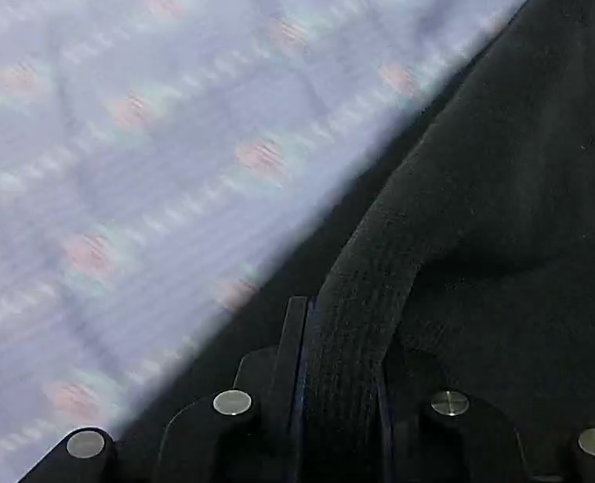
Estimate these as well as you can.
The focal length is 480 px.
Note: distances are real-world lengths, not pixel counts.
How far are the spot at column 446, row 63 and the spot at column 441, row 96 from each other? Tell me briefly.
Around 23 millimeters.
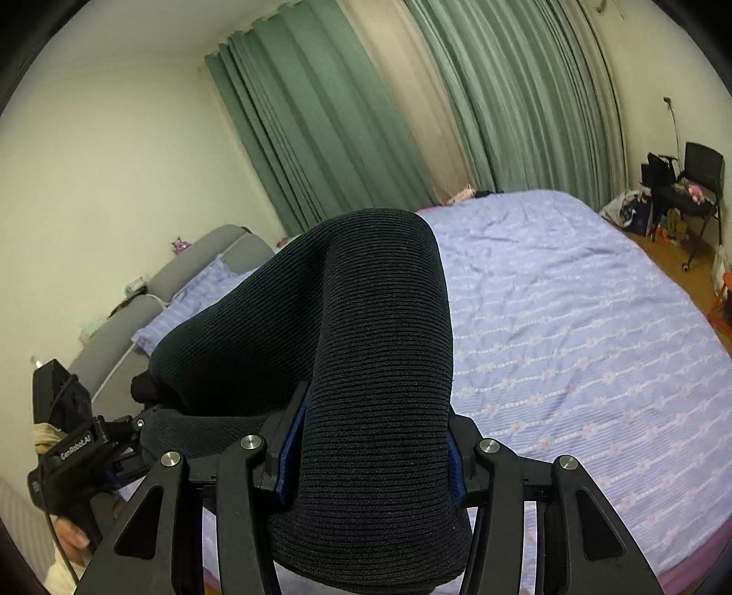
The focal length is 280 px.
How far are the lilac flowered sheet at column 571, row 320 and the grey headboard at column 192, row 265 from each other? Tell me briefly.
Around 1656 millimeters.
